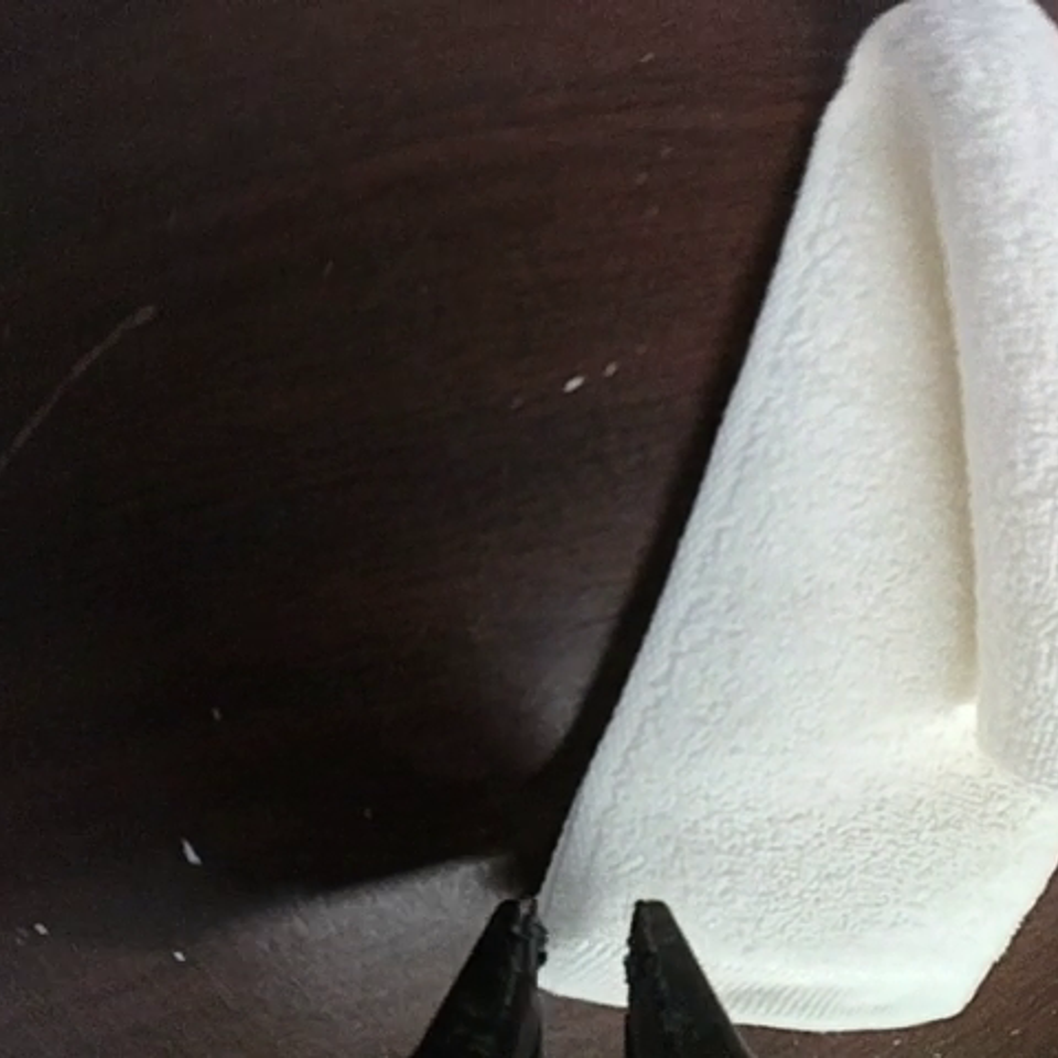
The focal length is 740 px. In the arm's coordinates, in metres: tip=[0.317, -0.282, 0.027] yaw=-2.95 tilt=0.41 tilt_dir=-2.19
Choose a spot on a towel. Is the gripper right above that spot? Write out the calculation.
Towel: pixel (975, 530)
Where the gripper would land: (554, 883)
Error right in the image ~ 0.066 m
Error up in the image ~ 0.053 m
Image right, in the arm's axes = (cos(yaw), sin(yaw)) = (cos(-2.95), sin(-2.95)) = (-0.982, -0.190)
Image up, in the arm's axes = (-sin(yaw), cos(yaw)) = (0.190, -0.982)
Move = error right * image right + error up * image up = 0.066 * (-0.982, -0.190) + 0.053 * (0.190, -0.982) = (-0.055, -0.065) m
New position = tip + move = (0.317, -0.282) + (-0.055, -0.065) = (0.262, -0.347) m
Length of the move = sqrt((-0.055)**2 + (-0.065)**2) = 0.085 m
Lined up (within 0.02 m)? 0.085 >= 0.02, so no
